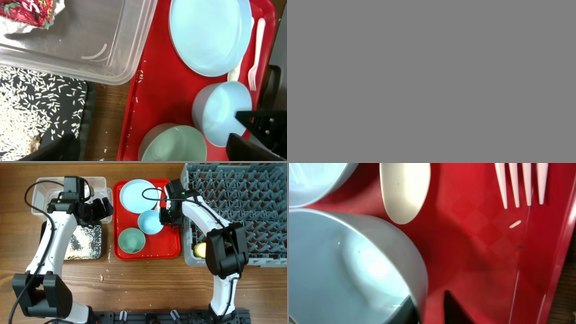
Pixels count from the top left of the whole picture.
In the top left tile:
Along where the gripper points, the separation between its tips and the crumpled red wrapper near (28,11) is 10 centimetres.
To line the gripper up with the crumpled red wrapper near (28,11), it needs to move 13 centimetres to the left.
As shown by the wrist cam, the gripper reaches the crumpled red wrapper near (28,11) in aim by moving up.
